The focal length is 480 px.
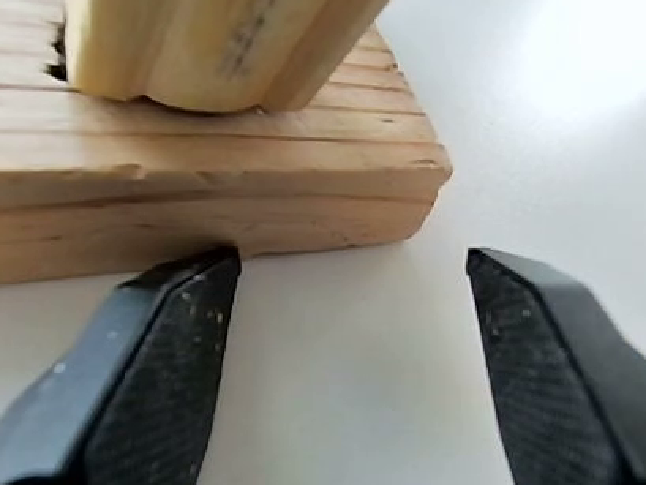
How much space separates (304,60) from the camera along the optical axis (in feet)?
0.285

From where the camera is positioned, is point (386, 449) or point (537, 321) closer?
point (537, 321)

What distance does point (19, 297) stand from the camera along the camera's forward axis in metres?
0.090

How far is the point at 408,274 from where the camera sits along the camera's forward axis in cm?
11.9

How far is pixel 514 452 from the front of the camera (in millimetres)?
76

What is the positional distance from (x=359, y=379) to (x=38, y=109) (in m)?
0.074

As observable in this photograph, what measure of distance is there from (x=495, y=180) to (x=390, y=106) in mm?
53

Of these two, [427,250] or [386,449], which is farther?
[427,250]

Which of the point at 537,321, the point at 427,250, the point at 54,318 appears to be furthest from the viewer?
the point at 427,250

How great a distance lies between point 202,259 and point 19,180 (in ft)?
0.101

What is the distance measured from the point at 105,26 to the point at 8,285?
4.8 cm

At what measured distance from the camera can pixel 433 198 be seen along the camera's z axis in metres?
0.115

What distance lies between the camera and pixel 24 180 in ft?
0.245

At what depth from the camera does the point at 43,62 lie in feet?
0.282

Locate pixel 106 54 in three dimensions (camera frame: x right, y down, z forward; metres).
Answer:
(-0.034, -0.030, 0.080)

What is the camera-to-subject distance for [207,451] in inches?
3.36

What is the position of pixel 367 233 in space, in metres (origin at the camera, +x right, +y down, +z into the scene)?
(0.011, -0.002, 0.116)

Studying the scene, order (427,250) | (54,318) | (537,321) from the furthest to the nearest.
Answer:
(427,250) → (54,318) → (537,321)

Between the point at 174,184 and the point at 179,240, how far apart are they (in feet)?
0.052

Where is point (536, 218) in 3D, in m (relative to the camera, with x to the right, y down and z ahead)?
(0.067, -0.007, 0.145)

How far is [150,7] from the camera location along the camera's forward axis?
72mm

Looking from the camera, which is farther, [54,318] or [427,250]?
[427,250]
